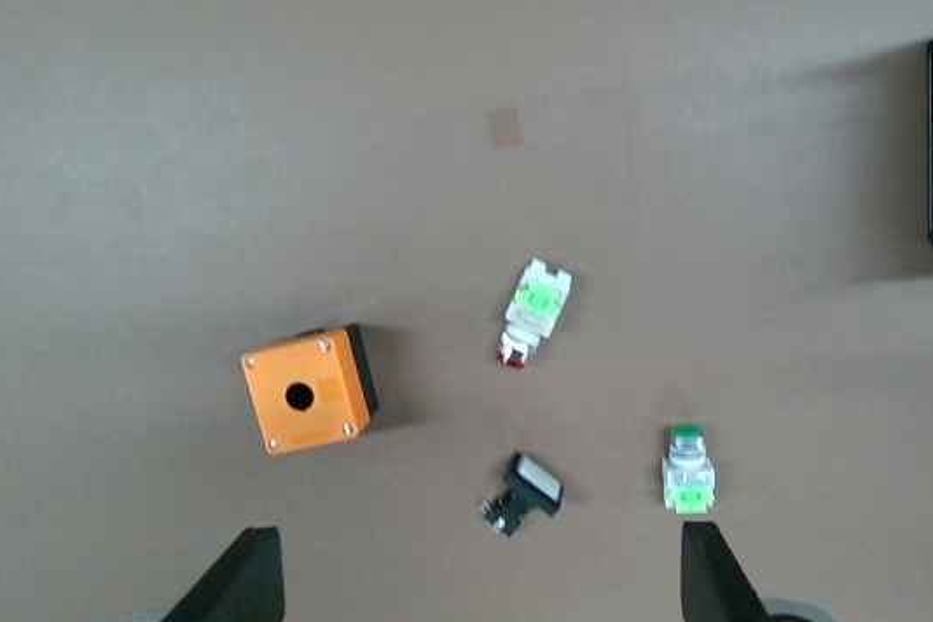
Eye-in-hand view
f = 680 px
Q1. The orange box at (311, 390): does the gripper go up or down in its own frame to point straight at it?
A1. Move down.

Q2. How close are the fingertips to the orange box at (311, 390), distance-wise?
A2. The fingertips are 37.1 centimetres from the orange box.

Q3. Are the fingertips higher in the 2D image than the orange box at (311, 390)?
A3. No.

